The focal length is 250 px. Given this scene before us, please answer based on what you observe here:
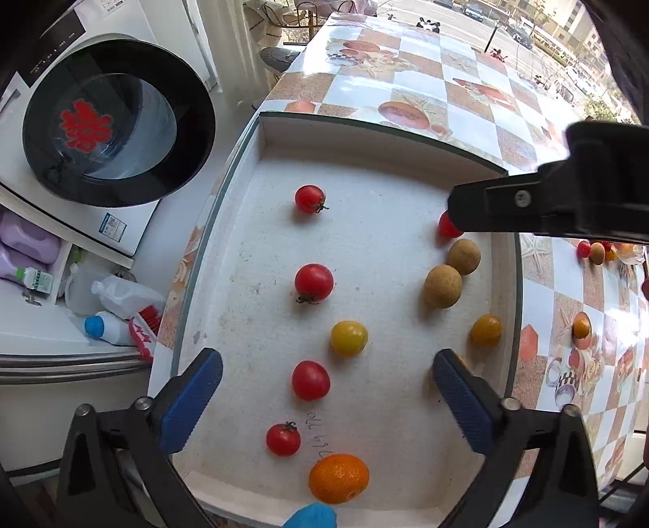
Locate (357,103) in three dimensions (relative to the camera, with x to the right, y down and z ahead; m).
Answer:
(0.031, -0.176, 0.208)

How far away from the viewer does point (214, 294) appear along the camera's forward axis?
162 mm

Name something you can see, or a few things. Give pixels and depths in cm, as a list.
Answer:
- orange [338,479]: 10.7 cm
- shallow white tray [405,154]: 17.7 cm
- red tomato [311,379]: 13.2 cm
- yellow tomato [348,338]: 13.9 cm

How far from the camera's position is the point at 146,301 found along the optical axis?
1.963 feet

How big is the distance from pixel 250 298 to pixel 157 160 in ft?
1.771

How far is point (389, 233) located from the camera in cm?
17.3

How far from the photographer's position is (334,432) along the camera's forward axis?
14.1 cm

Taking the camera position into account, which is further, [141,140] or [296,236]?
[141,140]

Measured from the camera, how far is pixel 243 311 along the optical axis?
0.160m

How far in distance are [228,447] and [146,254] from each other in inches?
34.31

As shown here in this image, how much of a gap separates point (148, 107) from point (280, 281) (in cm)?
73.4

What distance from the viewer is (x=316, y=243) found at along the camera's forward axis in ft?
0.558

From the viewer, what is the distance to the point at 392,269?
0.166m

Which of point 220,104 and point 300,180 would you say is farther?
point 220,104

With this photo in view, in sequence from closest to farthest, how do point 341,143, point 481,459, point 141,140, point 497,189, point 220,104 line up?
point 497,189, point 481,459, point 341,143, point 141,140, point 220,104

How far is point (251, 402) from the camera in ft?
0.477

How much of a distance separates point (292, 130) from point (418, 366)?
199mm

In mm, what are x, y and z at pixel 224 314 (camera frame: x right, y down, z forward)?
(-70, 25, 160)
